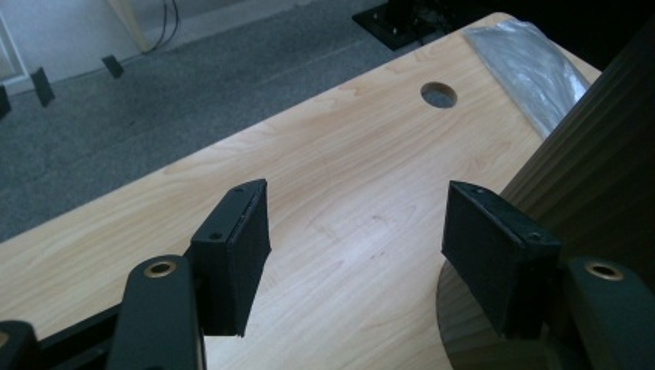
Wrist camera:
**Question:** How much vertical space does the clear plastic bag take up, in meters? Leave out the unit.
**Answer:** 0.030

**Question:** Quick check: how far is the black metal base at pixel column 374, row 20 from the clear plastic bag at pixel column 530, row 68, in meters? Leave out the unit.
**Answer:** 1.342

